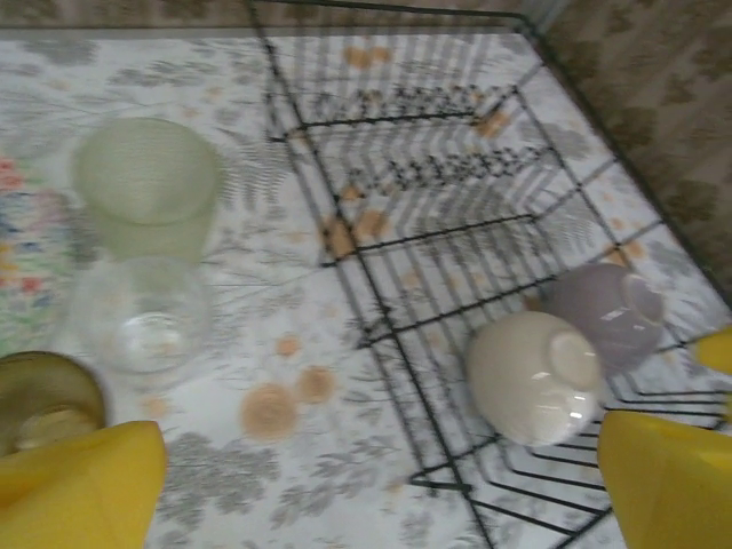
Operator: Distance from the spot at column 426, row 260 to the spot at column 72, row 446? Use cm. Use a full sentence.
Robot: The vector from the spot at column 72, row 446 to the spot at column 426, row 260 has a length of 38.7 cm.
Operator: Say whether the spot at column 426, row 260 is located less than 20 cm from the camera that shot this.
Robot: no
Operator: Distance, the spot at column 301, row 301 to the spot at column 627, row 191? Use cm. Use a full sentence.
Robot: The spot at column 301, row 301 and the spot at column 627, row 191 sit about 51.7 cm from each other.
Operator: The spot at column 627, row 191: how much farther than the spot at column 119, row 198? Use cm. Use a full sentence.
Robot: The additional distance from the camera to the spot at column 627, row 191, beyond the spot at column 119, row 198, is 36.3 cm.
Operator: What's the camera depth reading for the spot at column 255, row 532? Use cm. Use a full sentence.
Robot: Seen from the camera, the spot at column 255, row 532 lies at a depth of 29.4 cm.
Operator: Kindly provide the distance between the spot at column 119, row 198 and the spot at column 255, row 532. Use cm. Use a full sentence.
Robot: The spot at column 119, row 198 and the spot at column 255, row 532 are 23.3 cm apart.
